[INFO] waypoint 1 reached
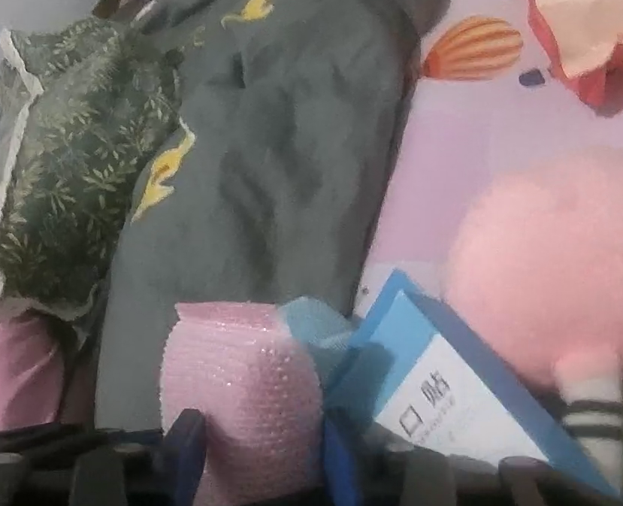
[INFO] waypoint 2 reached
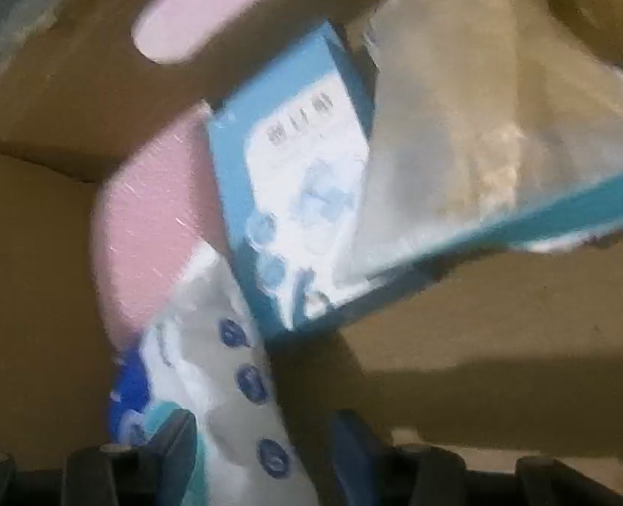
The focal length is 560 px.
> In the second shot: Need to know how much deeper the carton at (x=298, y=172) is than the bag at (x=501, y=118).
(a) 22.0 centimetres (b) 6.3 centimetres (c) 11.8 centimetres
b
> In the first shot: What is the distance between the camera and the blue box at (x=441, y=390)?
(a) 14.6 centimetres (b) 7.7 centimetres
a
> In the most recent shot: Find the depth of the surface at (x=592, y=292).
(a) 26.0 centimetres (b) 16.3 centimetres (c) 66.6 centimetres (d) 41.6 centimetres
b
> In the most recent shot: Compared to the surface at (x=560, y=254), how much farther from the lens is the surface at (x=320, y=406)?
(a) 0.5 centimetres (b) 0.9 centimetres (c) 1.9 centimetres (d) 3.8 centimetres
d
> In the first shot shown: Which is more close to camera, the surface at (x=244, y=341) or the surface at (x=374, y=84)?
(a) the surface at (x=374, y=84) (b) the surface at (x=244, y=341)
b
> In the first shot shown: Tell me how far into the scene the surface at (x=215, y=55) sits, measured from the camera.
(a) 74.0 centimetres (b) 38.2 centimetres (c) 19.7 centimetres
b
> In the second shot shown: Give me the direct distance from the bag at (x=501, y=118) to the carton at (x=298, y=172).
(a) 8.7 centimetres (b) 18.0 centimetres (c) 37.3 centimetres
a
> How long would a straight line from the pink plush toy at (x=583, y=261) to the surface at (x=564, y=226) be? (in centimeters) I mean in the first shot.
1.2 centimetres
